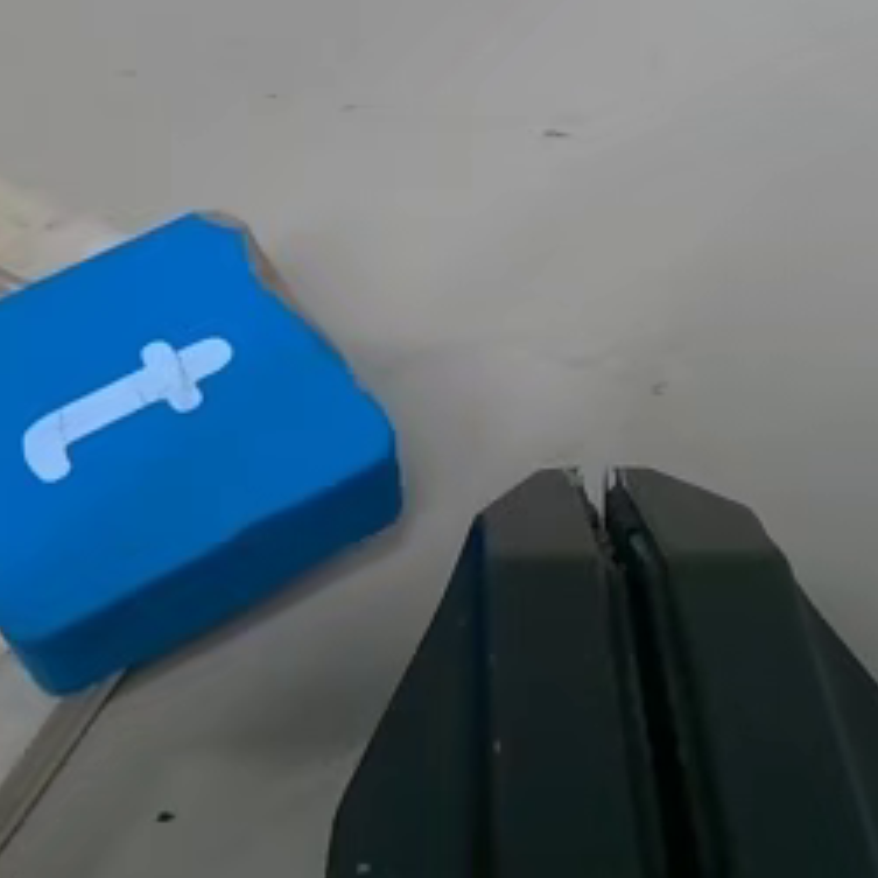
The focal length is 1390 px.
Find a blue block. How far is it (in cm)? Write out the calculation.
Pixel: (159, 445)
Edge pixels: (75, 268), (233, 611)
Span in pixels = √((233 − 75)² + (611 − 268)²) = 378 px
True span ≈ 3.0 cm
Distance from the camera = focal length × true span ÷ span in pixels = 1390 × 3.0 ÷ 378 = 11.0 cm
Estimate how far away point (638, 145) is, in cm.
14.2
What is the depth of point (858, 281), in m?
0.131
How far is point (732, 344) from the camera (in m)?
0.126
